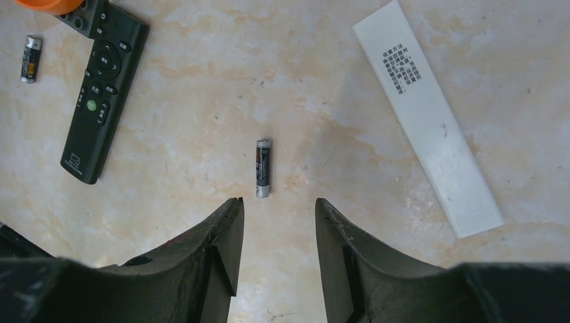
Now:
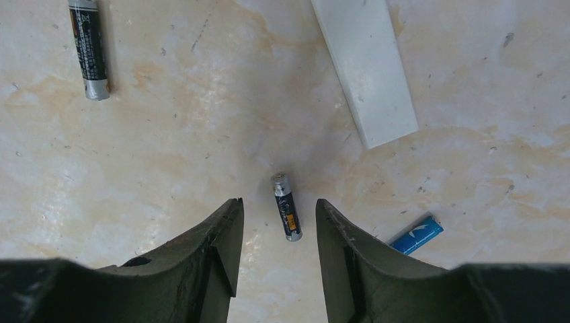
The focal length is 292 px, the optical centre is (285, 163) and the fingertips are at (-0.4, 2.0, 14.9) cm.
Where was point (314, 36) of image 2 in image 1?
[410, 155]
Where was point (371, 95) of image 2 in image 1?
[457, 195]
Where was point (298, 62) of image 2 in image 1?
[398, 172]
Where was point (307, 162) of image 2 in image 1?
[407, 246]
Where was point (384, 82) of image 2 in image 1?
[467, 186]
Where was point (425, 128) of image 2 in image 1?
[512, 222]
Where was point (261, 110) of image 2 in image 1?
[371, 205]
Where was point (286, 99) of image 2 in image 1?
[389, 198]
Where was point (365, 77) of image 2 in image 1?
[451, 182]
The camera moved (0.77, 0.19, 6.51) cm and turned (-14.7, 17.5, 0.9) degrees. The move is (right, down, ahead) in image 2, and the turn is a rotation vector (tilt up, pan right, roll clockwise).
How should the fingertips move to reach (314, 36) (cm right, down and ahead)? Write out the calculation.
Same point in image 1: (410, 155)
Lens distortion: small
Without the rotation = (410, 155) rotated by (14.7, -17.5, -0.9) degrees = (316, 80)
Parallax in y = 80 - 36 = 44 px
Pixels from centre = 80 - 163 = -83 px
Depth = (focal length * move down - pixels from centre * move ahead) / parallax = (292 * 0.19 - (-83) * 6.51) / 44 = (55.48 - (-540.33)) / 44 = 595.81 / 44 = 13.5 cm
Right of the camera = (x - centre x) * depth / focal length = (314 - 285) * 13.5 / 292 = 1.3 cm
Down from the camera = (y - centre y) * depth / focal length = (36 - 163) * 13.5 / 292 = -5.9 cm
From the fingertips = (right, down, depth) - fingertips = (1.3, -5.9, 13.5) - (-0.4, 2.0, 14.9) = (1.7, -7.9, -1.4) cm
Between the fingers? no
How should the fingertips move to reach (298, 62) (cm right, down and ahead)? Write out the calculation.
Same point in image 1: (398, 172)
Lens distortion: small
Without the rotation = (398, 172) rotated by (14.7, -17.5, -0.9) degrees = (304, 96)
Parallax in y = 96 - 62 = 34 px
Pixels from centre = 96 - 163 = -67 px
Depth = (focal length * move down - pixels from centre * move ahead) / parallax = (292 * 0.19 - (-67) * 6.51) / 34 = (55.48 - (-436.17)) / 34 = 491.65 / 34 = 14.5 cm
Right of the camera = (x - centre x) * depth / focal length = (298 - 285) * 14.5 / 292 = 0.6 cm
Down from the camera = (y - centre y) * depth / focal length = (62 - 163) * 14.5 / 292 = -5.0 cm
From the fingertips = (right, down, depth) - fingertips = (0.6, -5.0, 14.5) - (-0.4, 2.0, 14.9) = (1.0, -7.0, -0.4) cm
Between the fingers? no
